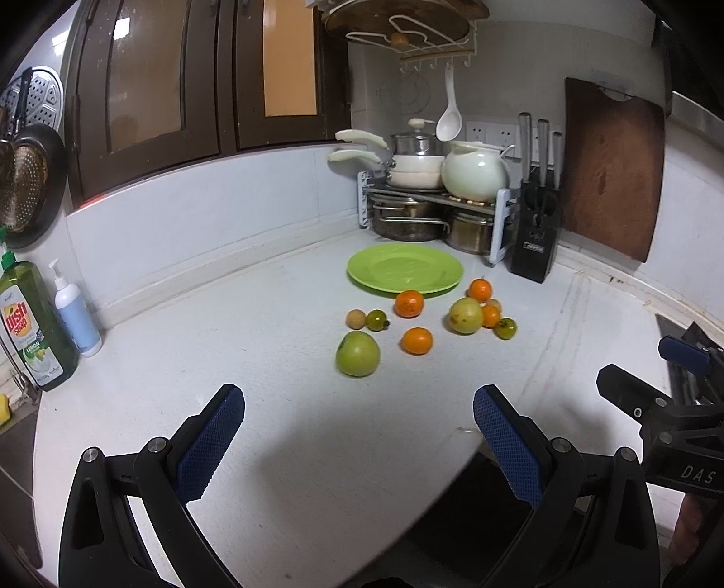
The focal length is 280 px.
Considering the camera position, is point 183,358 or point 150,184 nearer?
point 183,358

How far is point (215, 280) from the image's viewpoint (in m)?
0.545

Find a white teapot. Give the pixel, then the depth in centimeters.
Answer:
[475, 170], 47.6 centimeters

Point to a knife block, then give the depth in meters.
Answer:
[535,226], 0.452 meters

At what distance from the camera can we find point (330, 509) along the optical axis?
18.0 centimetres

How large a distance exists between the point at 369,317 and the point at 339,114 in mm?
648

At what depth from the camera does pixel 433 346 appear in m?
0.348

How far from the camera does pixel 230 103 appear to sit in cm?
46.1

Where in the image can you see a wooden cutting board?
(615, 168)

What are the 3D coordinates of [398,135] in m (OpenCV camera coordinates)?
(0.098, -0.425, 0.593)

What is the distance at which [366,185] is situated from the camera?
708 mm

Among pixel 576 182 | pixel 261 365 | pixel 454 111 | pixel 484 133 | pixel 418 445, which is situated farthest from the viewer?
pixel 484 133

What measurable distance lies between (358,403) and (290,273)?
346 mm

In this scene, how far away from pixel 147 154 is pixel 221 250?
29.0 cm

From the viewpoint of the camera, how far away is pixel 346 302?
446 millimetres

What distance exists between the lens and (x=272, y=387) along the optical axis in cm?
29.7

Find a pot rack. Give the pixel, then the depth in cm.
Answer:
(435, 199), 56.7 cm

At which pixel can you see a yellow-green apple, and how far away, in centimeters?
(466,315), 34.3 centimeters

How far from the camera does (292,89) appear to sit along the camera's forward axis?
552 millimetres

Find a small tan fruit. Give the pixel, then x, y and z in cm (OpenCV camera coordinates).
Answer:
(355, 320), at (-0.5, 1.8, 37.8)

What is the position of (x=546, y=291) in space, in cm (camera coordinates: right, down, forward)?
(37.0, -3.0, 45.8)

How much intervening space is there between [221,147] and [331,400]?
585 mm

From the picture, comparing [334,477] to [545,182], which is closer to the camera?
[334,477]
